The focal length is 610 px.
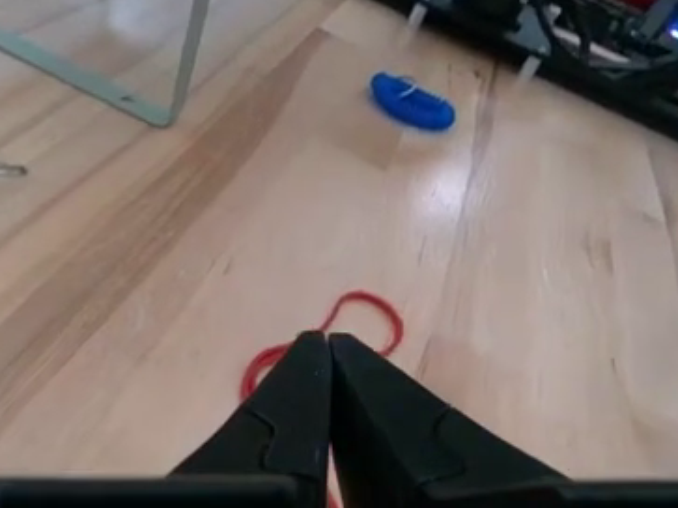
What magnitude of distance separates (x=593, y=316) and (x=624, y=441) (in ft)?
0.241

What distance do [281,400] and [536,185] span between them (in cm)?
35.3

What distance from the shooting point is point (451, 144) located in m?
0.395

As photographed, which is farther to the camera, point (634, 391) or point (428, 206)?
point (428, 206)

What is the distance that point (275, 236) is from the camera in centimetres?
26.9

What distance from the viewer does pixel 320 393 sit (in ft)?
0.262

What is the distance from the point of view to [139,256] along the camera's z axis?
23.0cm

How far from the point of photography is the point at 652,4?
139.48 inches

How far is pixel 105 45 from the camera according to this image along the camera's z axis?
33.3 centimetres

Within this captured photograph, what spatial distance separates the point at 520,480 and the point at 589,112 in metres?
0.526

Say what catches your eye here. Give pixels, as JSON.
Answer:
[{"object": "red band", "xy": [395, 318]}]

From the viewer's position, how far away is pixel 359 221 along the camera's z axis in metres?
0.300

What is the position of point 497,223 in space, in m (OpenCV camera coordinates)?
(0.087, -0.017, 0.347)

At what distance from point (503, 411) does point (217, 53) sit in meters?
0.269

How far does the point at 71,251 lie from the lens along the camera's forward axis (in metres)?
0.218

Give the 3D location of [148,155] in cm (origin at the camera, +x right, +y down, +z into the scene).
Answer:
(-9.0, -4.6, 27.6)

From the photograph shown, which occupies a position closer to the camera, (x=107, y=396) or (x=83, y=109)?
(x=107, y=396)

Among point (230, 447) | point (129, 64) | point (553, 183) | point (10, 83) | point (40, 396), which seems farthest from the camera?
point (553, 183)
